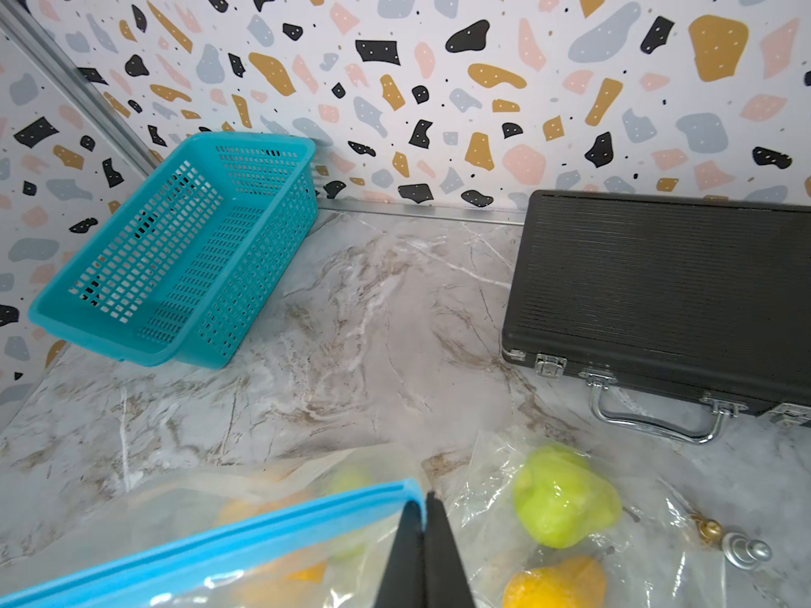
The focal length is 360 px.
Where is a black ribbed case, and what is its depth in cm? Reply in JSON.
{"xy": [702, 297], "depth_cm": 33.4}
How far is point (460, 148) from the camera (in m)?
0.489
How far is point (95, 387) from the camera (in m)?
0.498
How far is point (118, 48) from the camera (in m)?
0.505
